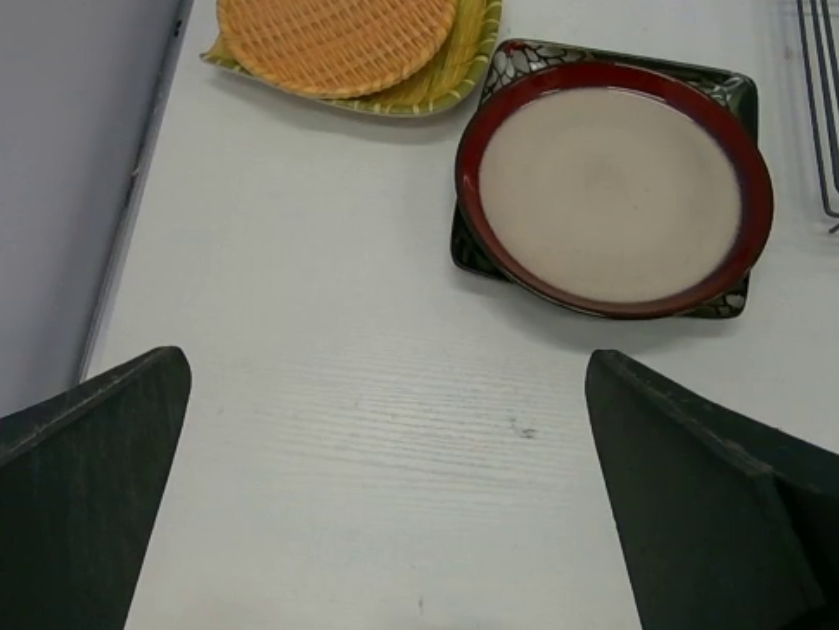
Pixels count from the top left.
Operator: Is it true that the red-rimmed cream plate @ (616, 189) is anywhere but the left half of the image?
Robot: Yes
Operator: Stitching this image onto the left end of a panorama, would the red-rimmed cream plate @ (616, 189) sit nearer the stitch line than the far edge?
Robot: Yes
